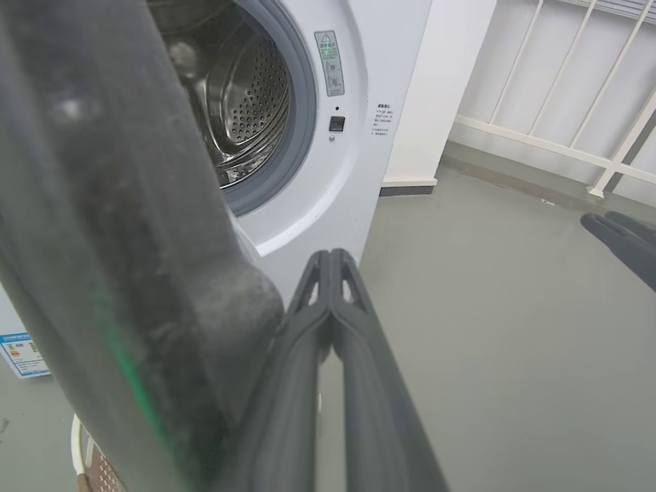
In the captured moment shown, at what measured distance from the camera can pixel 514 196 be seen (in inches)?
59.26

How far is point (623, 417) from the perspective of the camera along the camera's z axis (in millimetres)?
695

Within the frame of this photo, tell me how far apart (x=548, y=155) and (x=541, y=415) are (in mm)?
1308

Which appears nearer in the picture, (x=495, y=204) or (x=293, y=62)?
(x=293, y=62)

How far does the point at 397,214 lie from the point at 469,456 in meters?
0.81

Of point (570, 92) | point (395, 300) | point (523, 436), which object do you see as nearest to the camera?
point (523, 436)

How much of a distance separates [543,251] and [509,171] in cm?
58.4

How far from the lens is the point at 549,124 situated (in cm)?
142.2

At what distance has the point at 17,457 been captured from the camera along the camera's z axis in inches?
19.98

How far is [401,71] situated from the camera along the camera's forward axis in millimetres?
451

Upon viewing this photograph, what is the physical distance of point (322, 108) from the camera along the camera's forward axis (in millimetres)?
474

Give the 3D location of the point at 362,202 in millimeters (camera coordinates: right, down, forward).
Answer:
(59, -76, 581)

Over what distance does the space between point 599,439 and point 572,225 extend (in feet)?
3.27

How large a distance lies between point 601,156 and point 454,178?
637mm

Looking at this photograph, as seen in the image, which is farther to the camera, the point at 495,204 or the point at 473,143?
the point at 473,143

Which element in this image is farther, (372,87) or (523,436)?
(523,436)

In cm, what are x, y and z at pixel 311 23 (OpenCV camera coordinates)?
(-2.1, -27.4, 40.0)

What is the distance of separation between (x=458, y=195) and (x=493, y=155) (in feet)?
1.51

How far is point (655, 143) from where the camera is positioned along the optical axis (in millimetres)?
1228

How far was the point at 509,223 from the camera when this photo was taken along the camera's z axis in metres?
1.30

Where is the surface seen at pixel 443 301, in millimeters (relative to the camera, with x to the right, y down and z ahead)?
(318, 153, 911)

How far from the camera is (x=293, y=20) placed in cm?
39.3

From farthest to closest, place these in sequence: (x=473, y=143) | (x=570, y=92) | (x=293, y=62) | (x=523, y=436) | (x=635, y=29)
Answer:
1. (x=473, y=143)
2. (x=570, y=92)
3. (x=635, y=29)
4. (x=523, y=436)
5. (x=293, y=62)
